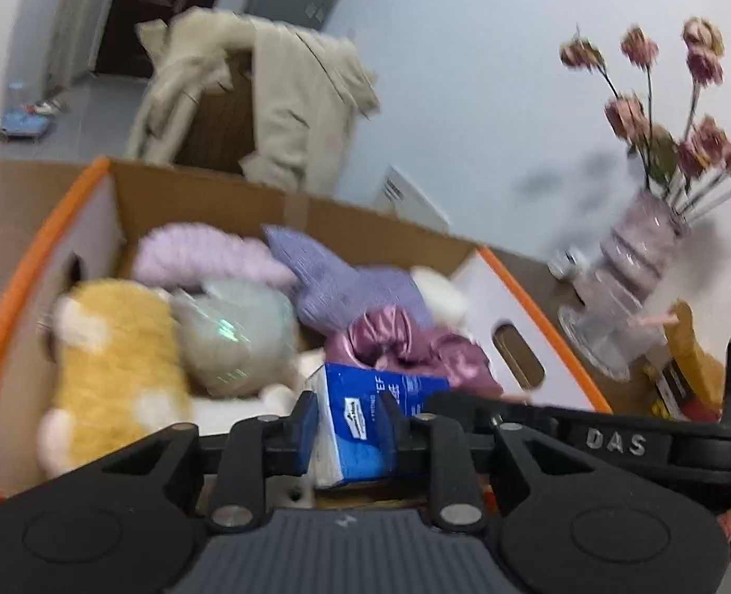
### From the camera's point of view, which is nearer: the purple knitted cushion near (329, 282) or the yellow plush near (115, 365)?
yellow plush

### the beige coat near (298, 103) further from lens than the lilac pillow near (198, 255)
Yes.

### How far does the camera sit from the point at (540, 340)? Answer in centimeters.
28.7

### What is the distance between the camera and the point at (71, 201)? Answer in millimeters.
162

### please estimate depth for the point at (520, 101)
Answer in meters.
0.925

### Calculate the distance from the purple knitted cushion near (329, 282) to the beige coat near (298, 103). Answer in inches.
29.8

